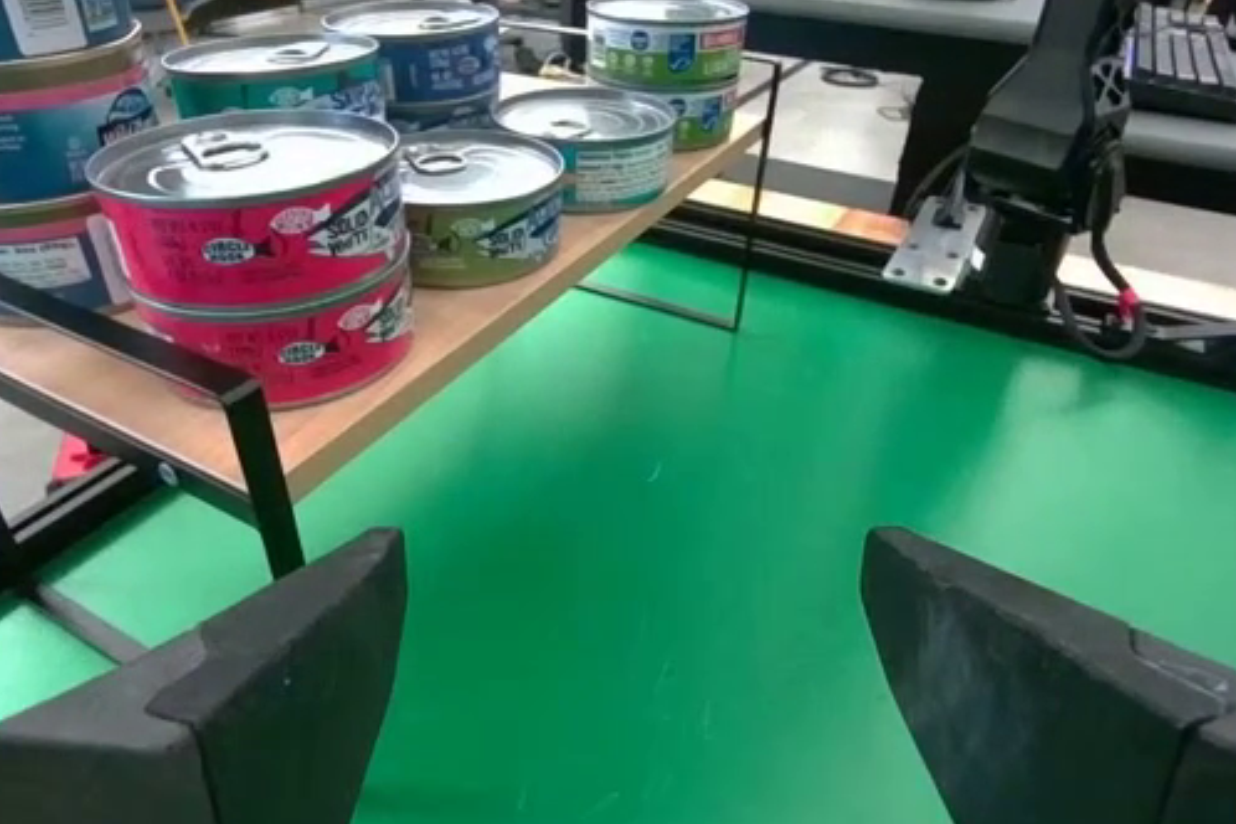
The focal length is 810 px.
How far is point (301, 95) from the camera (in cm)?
29.6
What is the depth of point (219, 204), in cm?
19.8
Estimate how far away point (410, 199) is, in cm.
28.3
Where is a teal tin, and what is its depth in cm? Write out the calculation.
Pixel: (313, 73)
Edge pixels: (170, 75), (378, 75)
Apparent size = 378 - 170 = 208 px
True size ~ 7.6 cm
Distance from the camera = focal length * true size / apparent size = 810 * 7.6 / 208 = 29.6 cm
